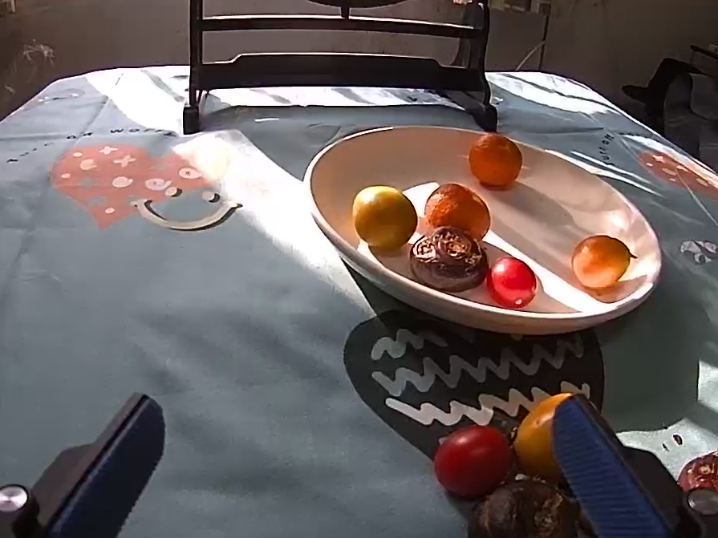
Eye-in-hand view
Discarding the one that sits higher in the picture, which of the small red fruit near x=474, y=459 or the orange fruit near x=492, y=159 is kept?

The small red fruit

Assuming they are the same real size, which would fill less of this camera's frame, the small red fruit near x=474, y=459 or the yellow-green fruit near x=385, y=217?

The yellow-green fruit

If a flash went off at the camera, which object would its light reach first, the small red fruit near x=474, y=459 or the yellow-green fruit near x=385, y=217?

The small red fruit

